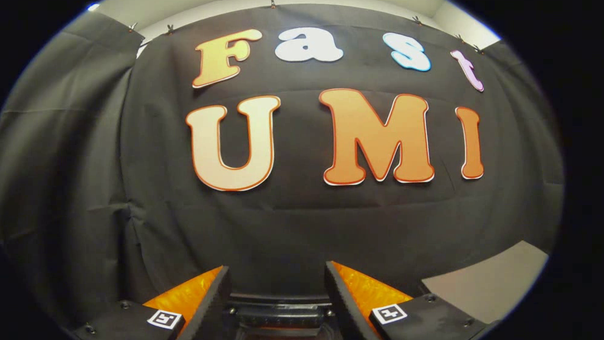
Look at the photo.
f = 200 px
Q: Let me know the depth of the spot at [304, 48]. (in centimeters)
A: It's 60 cm away.
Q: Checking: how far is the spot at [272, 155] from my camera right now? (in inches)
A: Close to 22 in.
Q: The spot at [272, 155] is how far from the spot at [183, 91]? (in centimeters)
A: It comes to 47 cm.
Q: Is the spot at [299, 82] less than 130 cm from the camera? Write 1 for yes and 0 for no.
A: 1
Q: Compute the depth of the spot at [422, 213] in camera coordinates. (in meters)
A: I'd say 0.53 m.
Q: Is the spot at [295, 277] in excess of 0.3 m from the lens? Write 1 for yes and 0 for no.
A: 1
